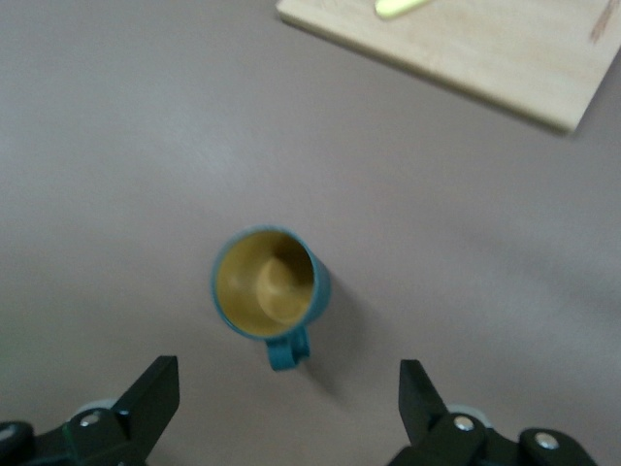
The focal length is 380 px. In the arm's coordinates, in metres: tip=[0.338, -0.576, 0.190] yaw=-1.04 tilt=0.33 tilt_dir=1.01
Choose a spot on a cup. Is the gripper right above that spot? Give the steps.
Cup: at (270, 283)
Going straight down, the gripper lands at: (337, 345)
Offset right in the picture: about -0.065 m
Offset up in the picture: about 0.059 m
Picture right, in the arm's axes = (cos(yaw), sin(yaw)) = (cos(-1.04), sin(-1.04)) = (0.506, -0.862)
Picture up, in the arm's axes = (-sin(yaw), cos(yaw)) = (0.862, 0.506)
Move = offset right * picture right + offset up * picture up = -0.065 * (0.506, -0.862) + 0.059 * (0.862, 0.506) = (0.018, 0.086) m
Target = tip + move = (0.338, -0.576) + (0.018, 0.086) = (0.356, -0.490) m
Length of the move = sqrt(0.018^2 + 0.086^2) = 0.088 m
Lined up (within 0.02 m)? 0.088 >= 0.02, so no
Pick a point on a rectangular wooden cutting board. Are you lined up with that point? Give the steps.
Rectangular wooden cutting board: at (536, 57)
Going straight down, the gripper lands at: (337, 345)
Offset right in the picture: about 0.202 m
Offset up in the picture: about 0.264 m
Picture right, in the arm's axes = (cos(yaw), sin(yaw)) = (cos(-1.04), sin(-1.04)) = (0.506, -0.862)
Picture up, in the arm's axes = (-sin(yaw), cos(yaw)) = (0.862, 0.506)
Move = offset right * picture right + offset up * picture up = 0.202 * (0.506, -0.862) + 0.264 * (0.862, 0.506) = (0.330, -0.041) m
Target = tip + move = (0.338, -0.576) + (0.330, -0.041) = (0.668, -0.617) m
Length of the move = sqrt(0.330^2 + (-0.041)^2) = 0.333 m
Lined up (within 0.02 m)? 0.333 >= 0.02, so no
